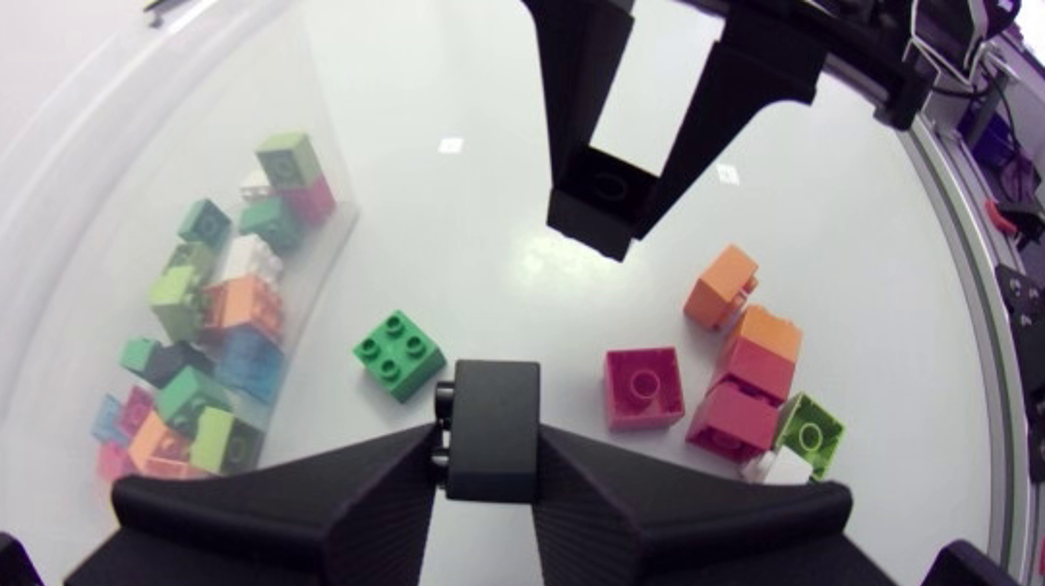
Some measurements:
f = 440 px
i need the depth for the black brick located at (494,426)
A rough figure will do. Around 0.10 m.
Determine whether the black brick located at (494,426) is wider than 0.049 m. No.
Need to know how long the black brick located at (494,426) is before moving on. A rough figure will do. Around 0.03 m.
